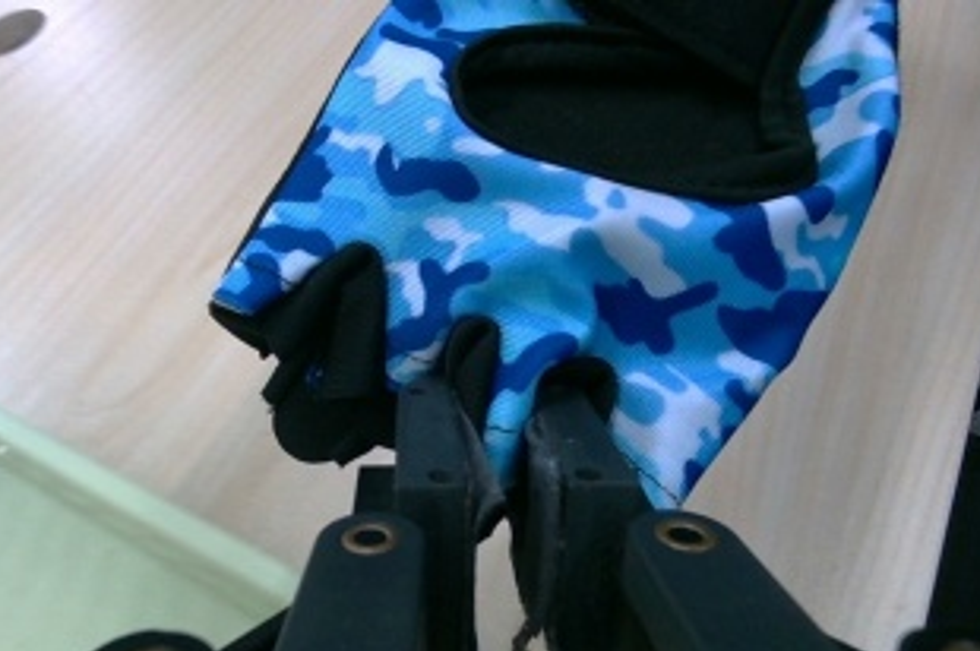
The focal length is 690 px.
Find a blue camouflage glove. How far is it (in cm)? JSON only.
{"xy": [576, 188], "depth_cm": 9.0}
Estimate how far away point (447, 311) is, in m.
0.091
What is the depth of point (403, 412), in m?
0.086
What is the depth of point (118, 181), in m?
0.309
